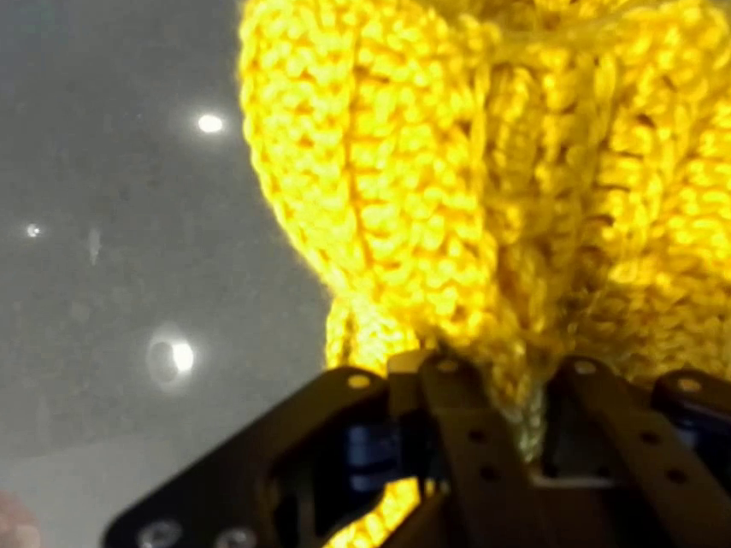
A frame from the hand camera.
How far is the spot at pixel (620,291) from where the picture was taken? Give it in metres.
0.138

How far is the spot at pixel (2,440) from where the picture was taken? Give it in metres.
0.345

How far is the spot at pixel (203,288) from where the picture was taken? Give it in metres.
0.253

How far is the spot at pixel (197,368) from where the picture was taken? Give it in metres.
0.260

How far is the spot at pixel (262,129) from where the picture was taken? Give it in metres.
0.135

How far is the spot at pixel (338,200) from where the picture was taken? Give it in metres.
0.129

